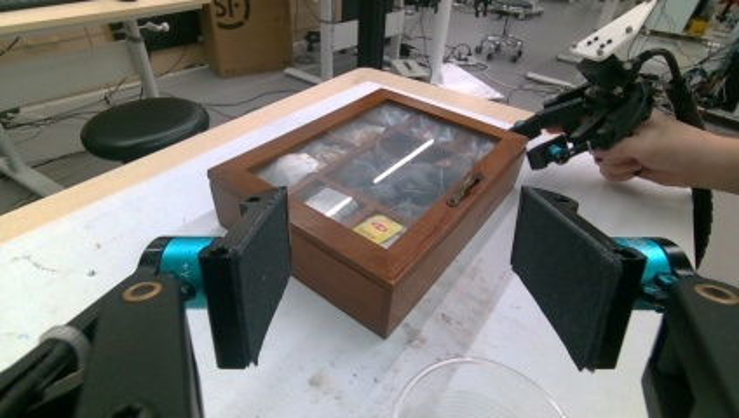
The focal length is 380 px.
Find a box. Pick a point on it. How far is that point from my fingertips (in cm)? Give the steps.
Where the fingertips would meet: at (401, 234), depth ≈ 11.4 cm
Box: at (248, 40), depth ≈ 238.5 cm
Forward = object depth − fingertip depth = 238.5 − 11.4 = 227.1 cm
Right of the fingertips ≈ -77.8 cm
Down from the fingertips ≈ -107.3 cm
Distance = √(forward² + right² + down²) = √(227.1² + (-77.8)² + (-107.3)²) = 262.9 cm
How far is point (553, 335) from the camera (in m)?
0.281
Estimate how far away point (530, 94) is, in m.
2.371
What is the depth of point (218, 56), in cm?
233.2
